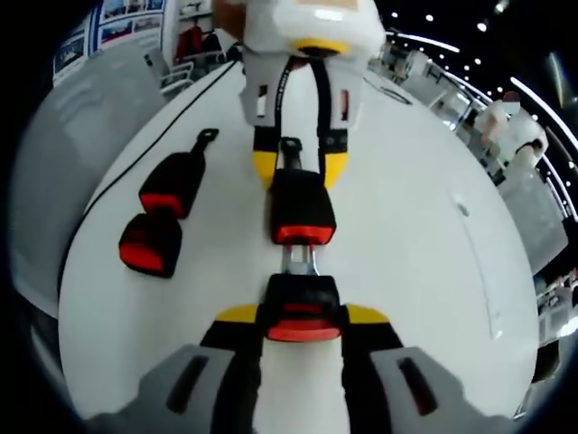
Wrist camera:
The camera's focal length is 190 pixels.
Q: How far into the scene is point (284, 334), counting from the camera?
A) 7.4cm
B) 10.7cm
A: B
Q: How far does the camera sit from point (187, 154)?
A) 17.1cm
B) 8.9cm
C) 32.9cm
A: A
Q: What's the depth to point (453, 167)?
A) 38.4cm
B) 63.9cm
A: A
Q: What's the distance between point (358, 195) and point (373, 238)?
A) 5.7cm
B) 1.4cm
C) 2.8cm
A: A
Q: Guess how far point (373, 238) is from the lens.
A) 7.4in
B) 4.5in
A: A
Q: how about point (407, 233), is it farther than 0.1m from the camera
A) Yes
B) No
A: A
